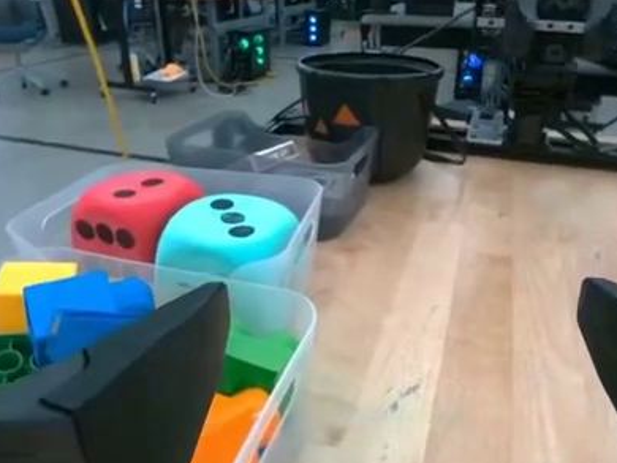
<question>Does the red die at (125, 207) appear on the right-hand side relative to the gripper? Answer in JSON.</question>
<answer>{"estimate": false}</answer>
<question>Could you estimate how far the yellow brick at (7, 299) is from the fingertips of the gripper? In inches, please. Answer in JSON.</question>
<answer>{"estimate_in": 10}</answer>
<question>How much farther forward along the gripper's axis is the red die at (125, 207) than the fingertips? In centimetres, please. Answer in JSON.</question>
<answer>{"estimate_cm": 25}</answer>
